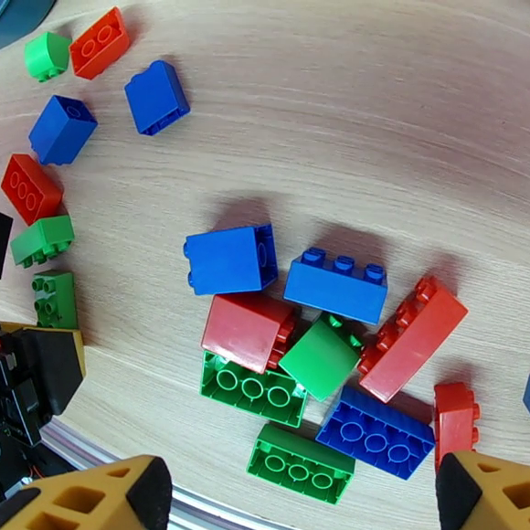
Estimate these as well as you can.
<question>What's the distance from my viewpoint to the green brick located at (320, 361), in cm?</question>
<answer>19.4 cm.</answer>
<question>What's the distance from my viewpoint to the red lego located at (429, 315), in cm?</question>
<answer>17.5 cm.</answer>
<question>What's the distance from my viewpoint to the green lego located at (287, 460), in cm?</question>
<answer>22.3 cm.</answer>
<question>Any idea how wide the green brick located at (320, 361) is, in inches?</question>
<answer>1.5 in.</answer>
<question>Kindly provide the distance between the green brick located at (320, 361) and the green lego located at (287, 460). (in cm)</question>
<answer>7.8 cm.</answer>
